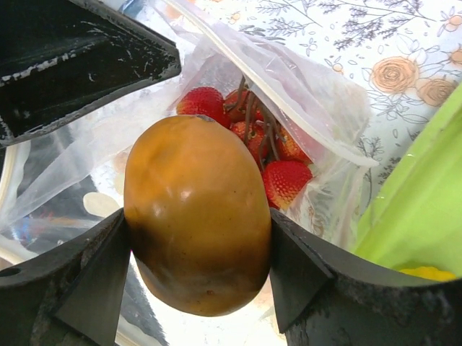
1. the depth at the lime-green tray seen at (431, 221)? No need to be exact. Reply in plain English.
The lime-green tray has a depth from the camera of 10 inches.
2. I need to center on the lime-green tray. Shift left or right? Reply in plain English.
In this image, the lime-green tray sits on the gripper's right.
